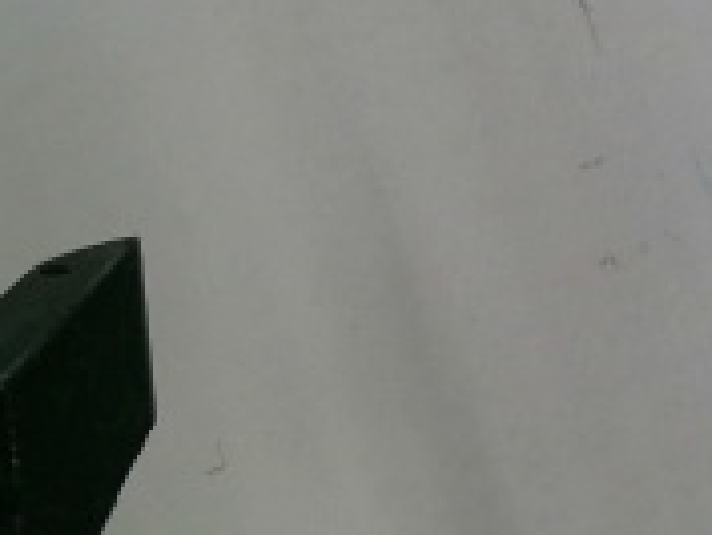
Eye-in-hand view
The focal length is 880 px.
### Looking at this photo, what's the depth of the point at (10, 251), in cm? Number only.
23.5

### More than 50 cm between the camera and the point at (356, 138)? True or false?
False

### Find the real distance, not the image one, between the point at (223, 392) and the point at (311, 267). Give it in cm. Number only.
4.0

